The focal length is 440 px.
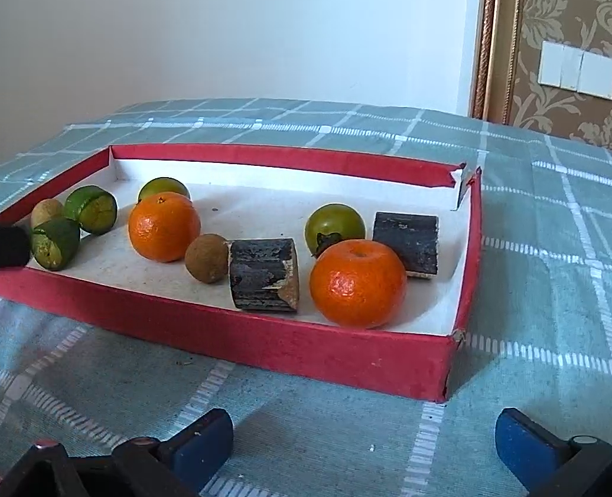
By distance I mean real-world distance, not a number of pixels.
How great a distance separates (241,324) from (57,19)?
3.465 feet

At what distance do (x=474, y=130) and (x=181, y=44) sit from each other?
2.148 ft

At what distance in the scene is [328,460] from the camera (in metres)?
0.139

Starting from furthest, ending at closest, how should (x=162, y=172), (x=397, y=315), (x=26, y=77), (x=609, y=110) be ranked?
(x=26, y=77)
(x=609, y=110)
(x=162, y=172)
(x=397, y=315)

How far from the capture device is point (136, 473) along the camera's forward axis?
0.072 metres

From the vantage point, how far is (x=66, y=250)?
0.817ft

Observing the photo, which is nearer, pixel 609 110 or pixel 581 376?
pixel 581 376

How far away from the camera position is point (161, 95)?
912mm

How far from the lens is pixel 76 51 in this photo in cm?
86.6

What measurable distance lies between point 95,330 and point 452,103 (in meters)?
0.828

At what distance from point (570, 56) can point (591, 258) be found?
2.122 feet

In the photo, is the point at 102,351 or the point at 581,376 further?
the point at 102,351

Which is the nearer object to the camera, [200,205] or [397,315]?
[397,315]

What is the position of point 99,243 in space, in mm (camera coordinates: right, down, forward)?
(-142, -7, 280)

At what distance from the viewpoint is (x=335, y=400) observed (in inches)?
6.47

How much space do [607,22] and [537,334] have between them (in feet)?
2.638

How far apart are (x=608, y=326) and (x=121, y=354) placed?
247 millimetres

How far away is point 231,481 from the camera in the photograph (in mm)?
133

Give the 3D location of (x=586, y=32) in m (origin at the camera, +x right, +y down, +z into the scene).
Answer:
(0.509, -0.440, 0.649)

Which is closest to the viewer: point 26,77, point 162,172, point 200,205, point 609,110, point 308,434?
point 308,434

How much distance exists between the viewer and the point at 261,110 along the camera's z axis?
0.612 m

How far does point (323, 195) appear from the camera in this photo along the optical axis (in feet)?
1.059

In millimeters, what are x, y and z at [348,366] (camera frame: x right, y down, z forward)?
(16, 44, 160)
